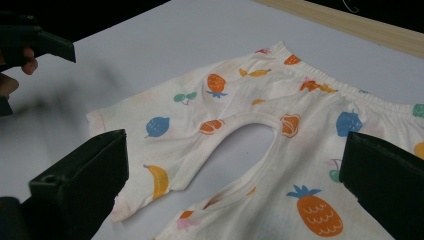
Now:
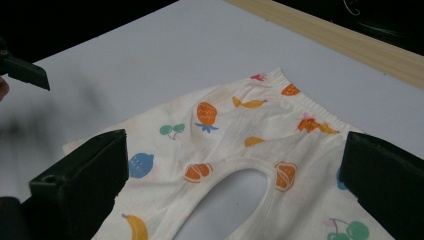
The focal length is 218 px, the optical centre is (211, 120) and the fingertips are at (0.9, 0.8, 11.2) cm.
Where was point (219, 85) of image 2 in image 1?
[226, 60]
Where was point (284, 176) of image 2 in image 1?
[289, 124]
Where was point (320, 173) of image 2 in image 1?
[321, 121]
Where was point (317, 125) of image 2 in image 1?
[317, 86]
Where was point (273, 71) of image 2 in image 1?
[276, 45]
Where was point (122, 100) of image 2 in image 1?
[137, 77]
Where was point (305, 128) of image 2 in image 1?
[307, 87]
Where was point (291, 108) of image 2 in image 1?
[293, 74]
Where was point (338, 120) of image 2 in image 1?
[337, 81]
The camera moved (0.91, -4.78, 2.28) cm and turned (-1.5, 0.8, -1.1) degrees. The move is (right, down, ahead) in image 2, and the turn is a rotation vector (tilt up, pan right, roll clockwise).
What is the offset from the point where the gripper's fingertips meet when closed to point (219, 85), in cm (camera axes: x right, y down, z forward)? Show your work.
Match in image 1: (226, 60)
Lens distortion: small
Without the rotation = (226, 60) rotated by (1.5, -0.8, 1.1) degrees = (224, 54)
Disparity in y = 54 - 85 = -31 px
Pixels from centre = 54 - 120 = -66 px
Depth = (focal length · move down - pixels from centre · move ahead) / disparity = (218 · (-4.78) - (-66) · 2.28) / (-31) = (-1042.04 - (-150.48)) / (-31) = -891.56 / (-31) = 28.8 cm
Right of the camera = (x - centre x) · depth / focal length = (219 - 211) · 28.8 / 218 = 1.1 cm
Down from the camera = (y - centre y) · depth / focal length = (85 - 120) · 28.8 / 218 = -4.6 cm
From the fingertips = (right, down, depth) - fingertips = (1.1, -4.6, 28.8) - (0.9, 0.8, 11.2) = (0.2, -5.4, 17.6) cm
Between the fingers? no
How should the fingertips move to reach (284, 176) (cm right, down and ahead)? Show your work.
Match in image 1: (289, 124)
Lens distortion: small
Without the rotation = (289, 124) rotated by (1.5, -0.8, 1.1) degrees = (286, 120)
Disparity in y = 120 - 176 = -56 px
Pixels from centre = 120 - 120 = 0 px
Depth = (focal length · move down - pixels from centre · move ahead) / disparity = (218 · (-4.78) - 0 · 2.28) / (-56) = (-1042.04 - 0) / (-56) = -1042.04 / (-56) = 18.6 cm
Right of the camera = (x - centre x) · depth / focal length = (284 - 211) · 18.6 / 218 = 6.2 cm
Down from the camera = (y - centre y) · depth / focal length = (176 - 120) · 18.6 / 218 = 4.8 cm
From the fingertips = (right, down, depth) - fingertips = (6.2, 4.8, 18.6) - (0.9, 0.8, 11.2) = (5.3, 4.0, 7.4) cm
Between the fingers? no
